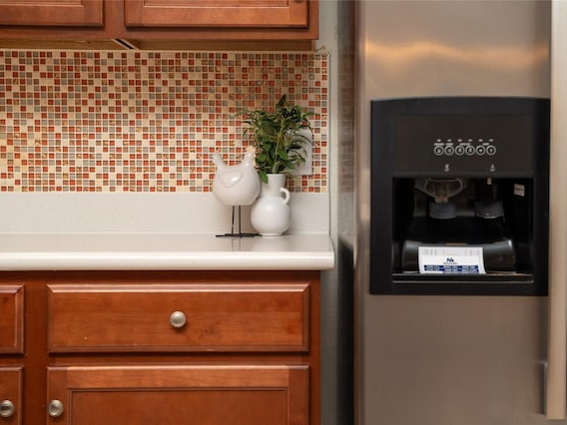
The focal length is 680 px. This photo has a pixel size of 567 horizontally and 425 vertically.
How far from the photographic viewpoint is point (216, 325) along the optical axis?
56.3 inches

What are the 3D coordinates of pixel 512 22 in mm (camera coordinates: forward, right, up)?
(1310, 444, 368)

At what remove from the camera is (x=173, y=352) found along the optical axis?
1.44m

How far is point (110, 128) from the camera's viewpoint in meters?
1.96

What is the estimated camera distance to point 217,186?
180cm

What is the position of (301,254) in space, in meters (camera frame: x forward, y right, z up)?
(1.43, 0.04, -0.09)

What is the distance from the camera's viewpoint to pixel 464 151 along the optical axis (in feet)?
4.39

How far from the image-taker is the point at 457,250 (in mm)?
1377

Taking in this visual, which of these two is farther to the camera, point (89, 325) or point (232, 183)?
point (232, 183)

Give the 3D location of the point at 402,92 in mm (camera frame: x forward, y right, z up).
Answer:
(1330, 234, 236)

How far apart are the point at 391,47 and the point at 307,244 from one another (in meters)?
0.52

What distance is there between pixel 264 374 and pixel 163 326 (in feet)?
0.77

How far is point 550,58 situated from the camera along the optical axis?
1298mm

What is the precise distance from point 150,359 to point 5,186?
2.71 feet

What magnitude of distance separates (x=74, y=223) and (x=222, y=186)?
0.49 metres

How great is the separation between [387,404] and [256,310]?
13.0 inches

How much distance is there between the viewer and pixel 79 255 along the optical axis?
142 centimetres

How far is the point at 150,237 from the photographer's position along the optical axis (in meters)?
1.81

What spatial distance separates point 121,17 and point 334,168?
0.72 m

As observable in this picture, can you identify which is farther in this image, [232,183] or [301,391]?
[232,183]

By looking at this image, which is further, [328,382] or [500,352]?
[328,382]
